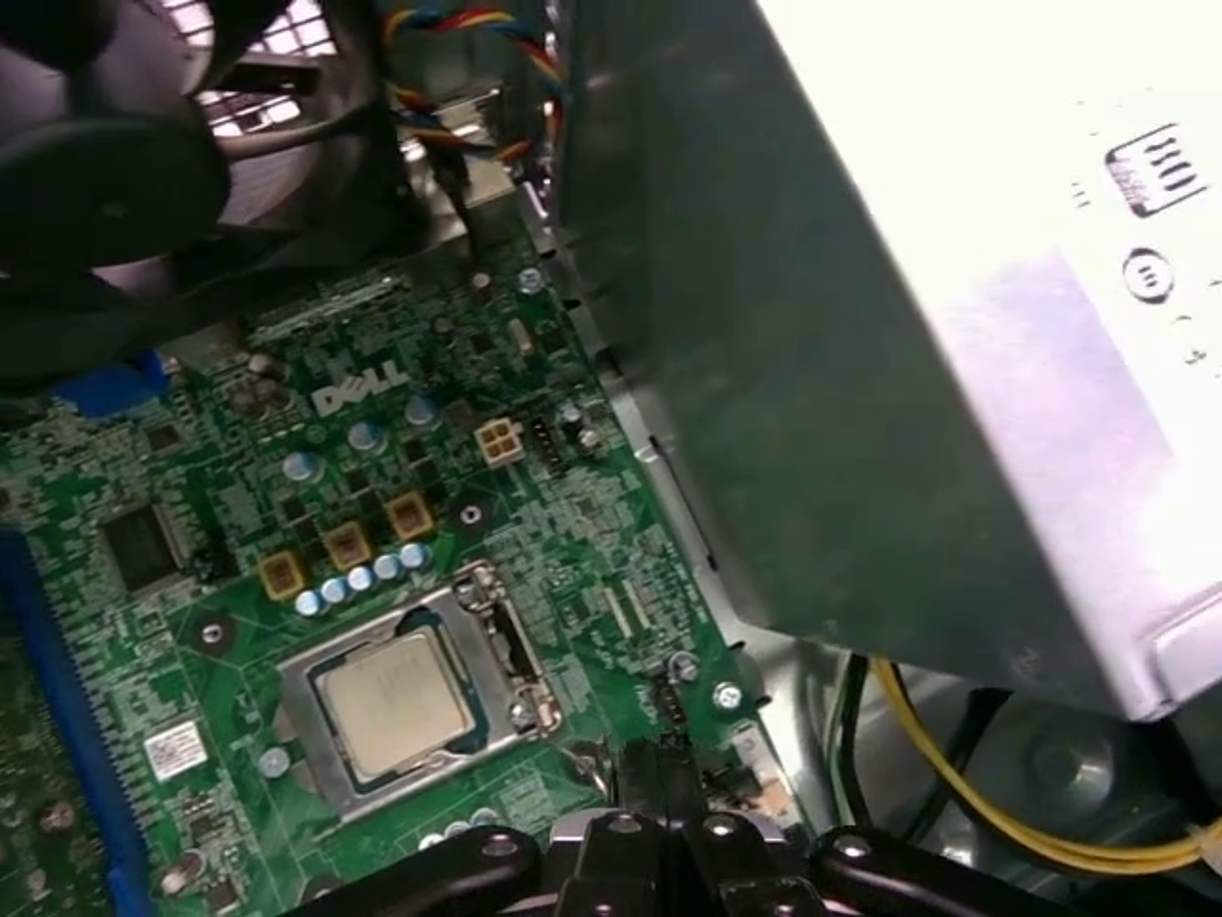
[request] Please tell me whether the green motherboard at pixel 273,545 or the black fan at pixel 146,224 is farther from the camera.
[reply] green motherboard
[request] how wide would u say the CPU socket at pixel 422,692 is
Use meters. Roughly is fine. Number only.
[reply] 0.06
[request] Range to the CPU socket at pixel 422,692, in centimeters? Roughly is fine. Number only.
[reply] 20
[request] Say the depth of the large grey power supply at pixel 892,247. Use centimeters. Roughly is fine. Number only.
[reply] 8
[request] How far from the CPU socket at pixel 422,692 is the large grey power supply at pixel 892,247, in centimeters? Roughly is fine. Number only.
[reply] 17
